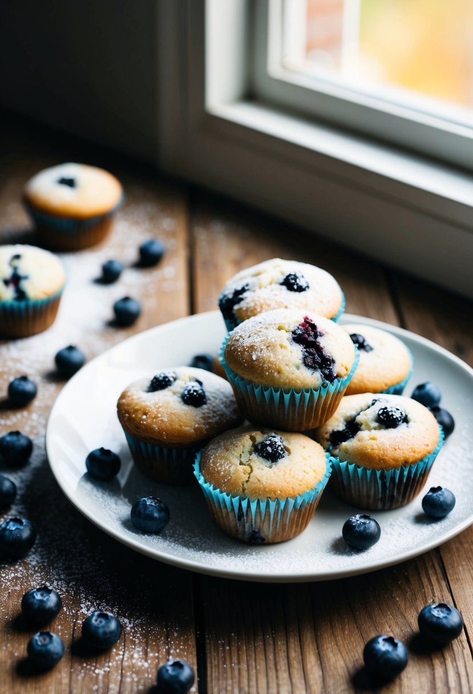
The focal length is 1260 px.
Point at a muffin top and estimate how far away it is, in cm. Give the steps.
Pixel: (290, 350)
Edge pixels: (226, 347), (354, 352)
Apparent size = sqrt((354 - 226)^2 + (352 - 347)^2) = 128 px
Real size ≈ 6.8 cm
Distance = focal length * real size / apparent size = 1260 * 6.8 / 128 = 66.9 cm
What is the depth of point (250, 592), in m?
0.648
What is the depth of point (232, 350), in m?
0.679
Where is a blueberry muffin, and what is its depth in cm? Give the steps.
Pixel: (261, 483)
Edge pixels: (198, 480), (325, 484)
Apparent size = sqrt((325 - 198)^2 + (484 - 480)^2) = 127 px
Real size ≈ 6.6 cm
Distance = focal length * real size / apparent size = 1260 * 6.6 / 127 = 65.5 cm
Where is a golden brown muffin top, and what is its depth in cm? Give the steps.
Pixel: (257, 469)
Edge pixels: (200, 461), (325, 465)
Apparent size = sqrt((325 - 200)^2 + (465 - 461)^2) = 125 px
Real size ≈ 6.5 cm
Distance = focal length * real size / apparent size = 1260 * 6.5 / 125 = 65.5 cm
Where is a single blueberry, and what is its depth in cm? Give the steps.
Pixel: (440, 622)
Edge pixels: (418, 616), (463, 629)
Apparent size = sqrt((463 - 418)^2 + (629 - 616)^2) = 47 px
Real size ≈ 2.3 cm
Distance = focal length * real size / apparent size = 1260 * 2.3 / 47 = 61.7 cm
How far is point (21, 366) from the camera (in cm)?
83.8
